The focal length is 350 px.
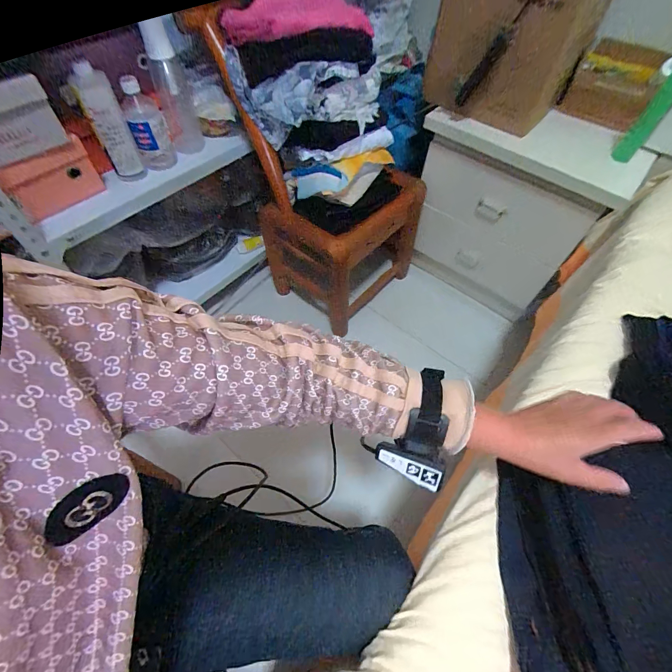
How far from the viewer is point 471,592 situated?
14.06 inches

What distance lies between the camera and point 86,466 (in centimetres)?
17.4

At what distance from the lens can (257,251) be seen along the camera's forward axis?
1.06 m

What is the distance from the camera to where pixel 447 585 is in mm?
366

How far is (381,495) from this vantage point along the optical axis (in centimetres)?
80.9

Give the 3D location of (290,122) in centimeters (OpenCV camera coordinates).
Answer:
(-8.7, -41.5, 67.7)

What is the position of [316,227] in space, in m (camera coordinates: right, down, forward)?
(-0.051, -0.281, 0.901)

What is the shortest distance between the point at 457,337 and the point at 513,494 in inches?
35.73

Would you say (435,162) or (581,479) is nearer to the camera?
(581,479)

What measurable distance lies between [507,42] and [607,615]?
962 millimetres

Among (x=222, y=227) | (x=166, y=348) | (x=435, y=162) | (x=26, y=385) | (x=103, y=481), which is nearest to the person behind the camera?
(x=26, y=385)

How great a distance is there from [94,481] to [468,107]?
1084 mm

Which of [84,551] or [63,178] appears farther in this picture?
[63,178]

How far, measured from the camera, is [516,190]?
85.5 centimetres

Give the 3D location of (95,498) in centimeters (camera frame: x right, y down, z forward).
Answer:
(-12.4, 8.4, 18.0)

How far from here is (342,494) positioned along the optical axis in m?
0.82

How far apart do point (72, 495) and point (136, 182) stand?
72.9cm

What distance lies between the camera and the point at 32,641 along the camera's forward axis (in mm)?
159

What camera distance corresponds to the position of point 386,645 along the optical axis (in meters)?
0.35

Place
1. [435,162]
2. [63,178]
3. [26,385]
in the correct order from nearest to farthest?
[26,385] < [63,178] < [435,162]

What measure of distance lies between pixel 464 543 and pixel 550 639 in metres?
0.10

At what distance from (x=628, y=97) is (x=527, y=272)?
0.46 m

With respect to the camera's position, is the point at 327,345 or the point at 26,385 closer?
the point at 26,385
